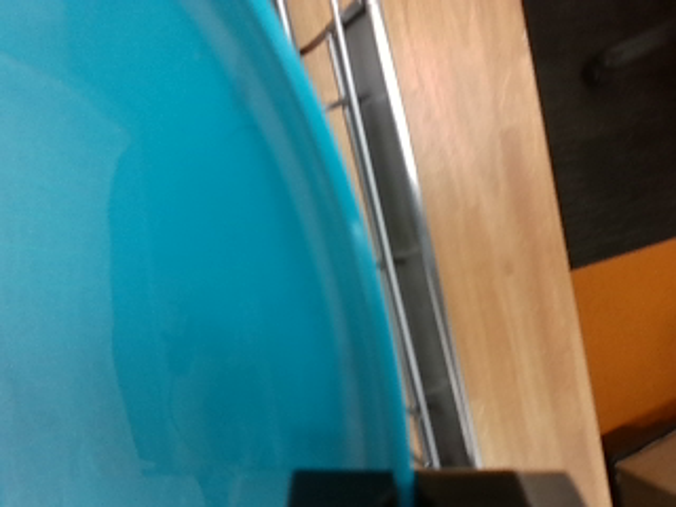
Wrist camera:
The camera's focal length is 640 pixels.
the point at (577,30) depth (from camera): 134.9cm.
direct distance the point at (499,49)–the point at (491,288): 16.6cm.
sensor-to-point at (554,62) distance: 133.4cm.
